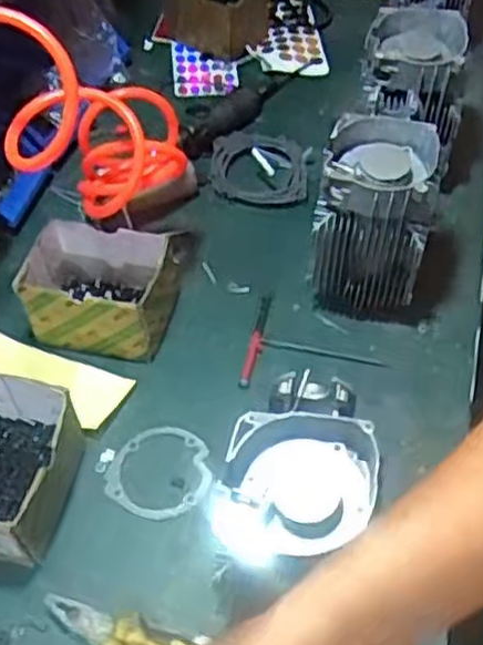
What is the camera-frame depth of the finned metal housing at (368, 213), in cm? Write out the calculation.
Edges: (392, 116), (355, 311)
Real span across the view ≈ 22.1 cm
Span in the image = sqrt((392 - 355)^2 + (311 - 116)^2) = 198 px
Focal length ≈ 770 px
Distance = focal length * real span / span in the image = 770 * 22.1 / 198 = 85.9 cm
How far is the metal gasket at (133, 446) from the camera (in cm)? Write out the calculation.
Edges: (104, 474), (212, 474)
Real span across the view ≈ 10.9 cm
Span in the image = 212 - 104 = 108 px
Distance = focal length * real span / span in the image = 770 * 10.9 / 108 = 77.7 cm
